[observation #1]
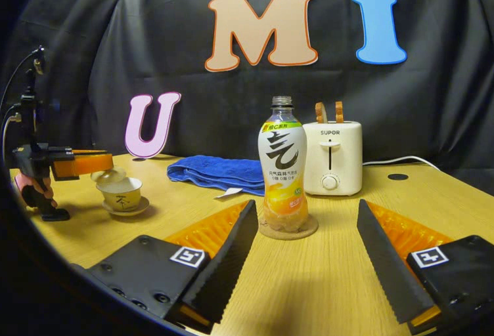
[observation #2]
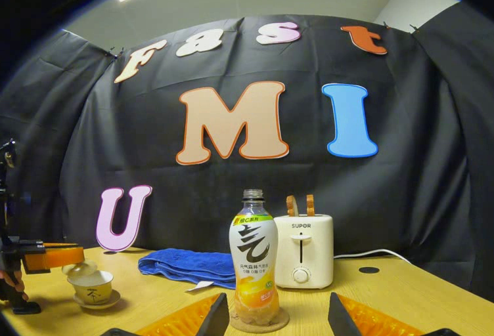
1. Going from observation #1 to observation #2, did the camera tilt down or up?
Up
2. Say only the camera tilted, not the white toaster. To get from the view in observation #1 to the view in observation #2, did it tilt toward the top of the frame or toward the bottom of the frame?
Toward the top of the frame
